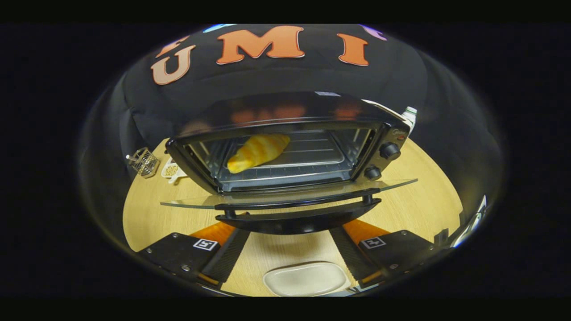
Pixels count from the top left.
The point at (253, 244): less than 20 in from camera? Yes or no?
yes
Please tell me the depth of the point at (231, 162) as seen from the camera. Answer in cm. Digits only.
20.4
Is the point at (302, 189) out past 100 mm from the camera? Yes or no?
yes
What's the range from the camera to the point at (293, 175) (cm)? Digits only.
22.7
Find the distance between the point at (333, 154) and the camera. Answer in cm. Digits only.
22.4
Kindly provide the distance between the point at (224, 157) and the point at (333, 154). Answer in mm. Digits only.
251
